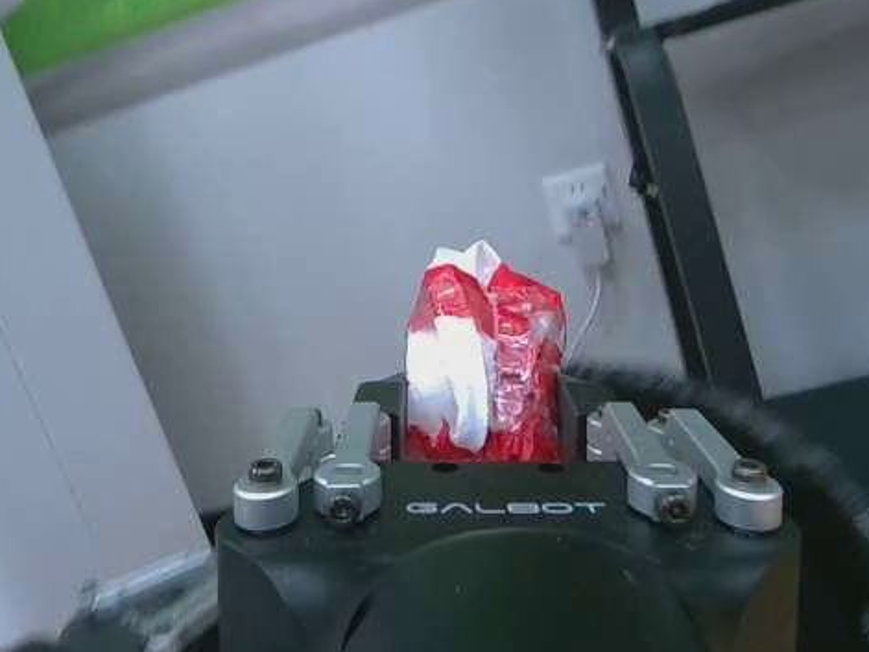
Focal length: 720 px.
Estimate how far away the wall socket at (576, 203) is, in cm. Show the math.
Actual span ≈ 8.2 cm
Opposite edges: (549, 211), (611, 194)
Apparent span = √((611 - 549)² + (211 - 194)²) = 64 px
Depth = focal length · actual span / apparent span = 720 · 8.2 / 64 = 92.2 cm
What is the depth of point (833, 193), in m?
0.893
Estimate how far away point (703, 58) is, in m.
0.874
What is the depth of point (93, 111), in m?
1.002
